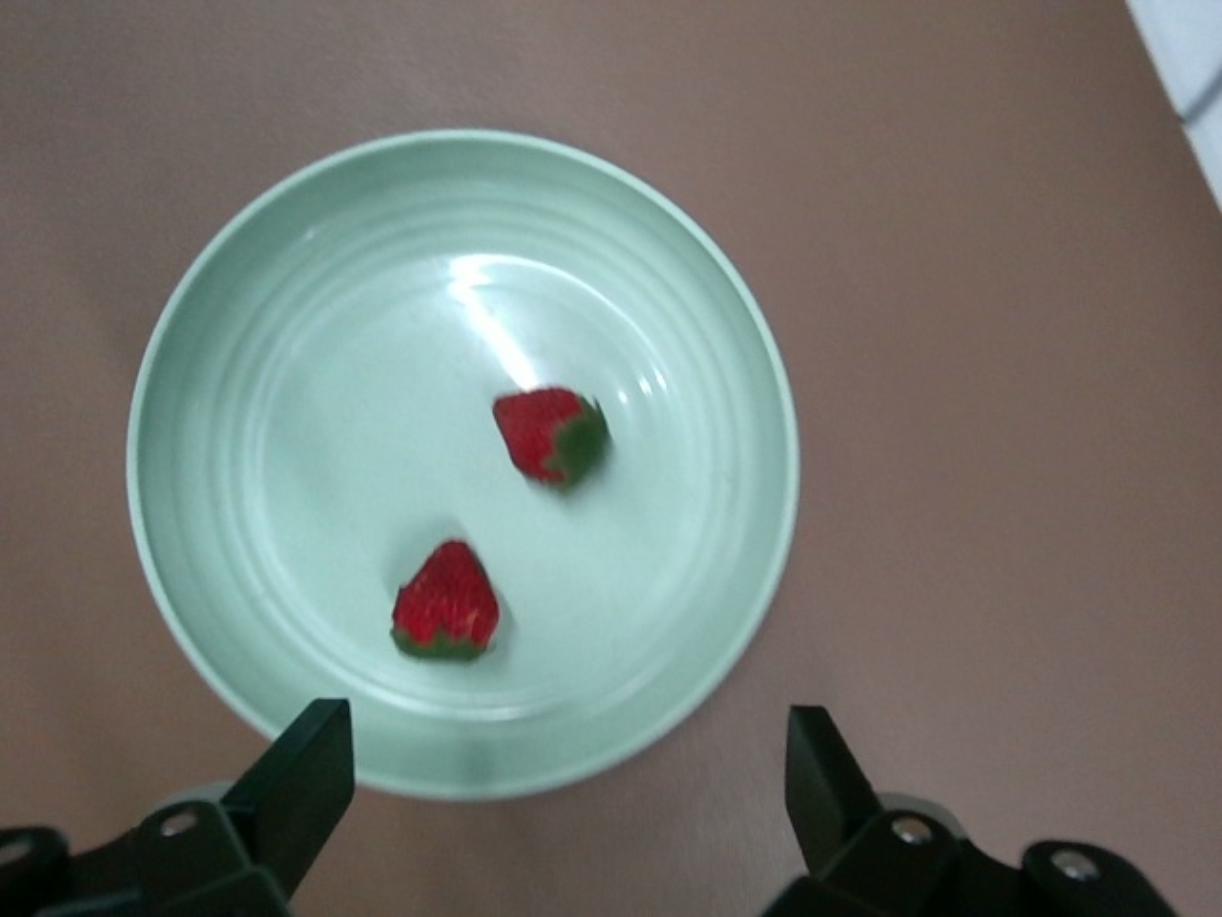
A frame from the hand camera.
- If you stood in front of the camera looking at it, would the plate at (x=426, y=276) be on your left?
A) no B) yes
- A
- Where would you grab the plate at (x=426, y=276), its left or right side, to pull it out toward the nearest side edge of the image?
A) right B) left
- B
